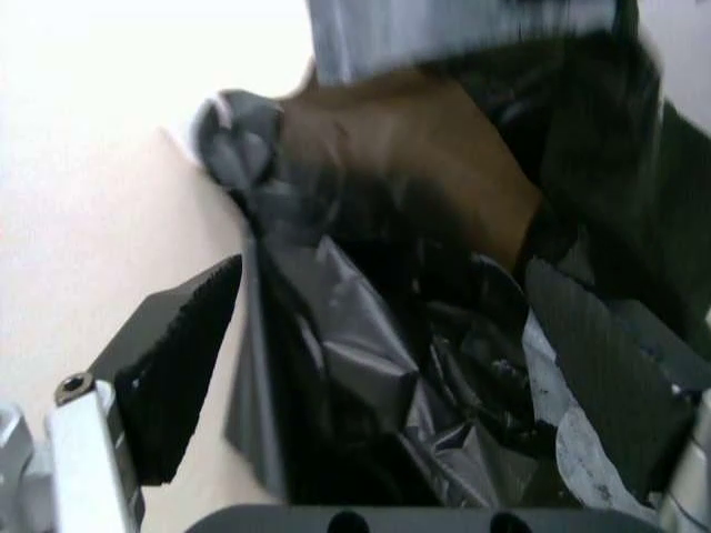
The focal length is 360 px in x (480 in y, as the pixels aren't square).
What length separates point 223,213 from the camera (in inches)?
11.91

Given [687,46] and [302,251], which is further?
[687,46]

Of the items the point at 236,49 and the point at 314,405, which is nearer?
the point at 314,405

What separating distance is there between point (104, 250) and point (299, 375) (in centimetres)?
14.9

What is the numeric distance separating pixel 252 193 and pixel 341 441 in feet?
0.52

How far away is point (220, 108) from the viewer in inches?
11.35

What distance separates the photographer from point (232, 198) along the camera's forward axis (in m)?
0.31

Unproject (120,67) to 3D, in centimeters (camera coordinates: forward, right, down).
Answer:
(28.2, -18.4, -12.1)

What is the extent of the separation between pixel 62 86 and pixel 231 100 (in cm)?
11.5

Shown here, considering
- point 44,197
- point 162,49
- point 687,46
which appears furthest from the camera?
point 687,46

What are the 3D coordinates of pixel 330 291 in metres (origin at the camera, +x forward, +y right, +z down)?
(0.278, -0.017, 0.012)

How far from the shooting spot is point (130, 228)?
25.8 cm

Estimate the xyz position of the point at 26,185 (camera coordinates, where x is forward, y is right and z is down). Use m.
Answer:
(0.229, -0.210, -0.041)

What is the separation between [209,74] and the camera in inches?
12.78

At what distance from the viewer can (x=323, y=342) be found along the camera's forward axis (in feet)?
0.88

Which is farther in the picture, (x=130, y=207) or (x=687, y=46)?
(x=687, y=46)

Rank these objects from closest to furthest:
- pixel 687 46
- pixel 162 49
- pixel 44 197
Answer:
pixel 44 197 < pixel 162 49 < pixel 687 46

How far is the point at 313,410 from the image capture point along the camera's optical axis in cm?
25.7

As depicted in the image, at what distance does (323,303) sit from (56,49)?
0.24 meters

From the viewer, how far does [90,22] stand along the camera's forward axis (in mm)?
278

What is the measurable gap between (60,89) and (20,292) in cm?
11.4

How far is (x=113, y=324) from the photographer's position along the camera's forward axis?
0.778ft

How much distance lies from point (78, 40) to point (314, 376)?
261mm
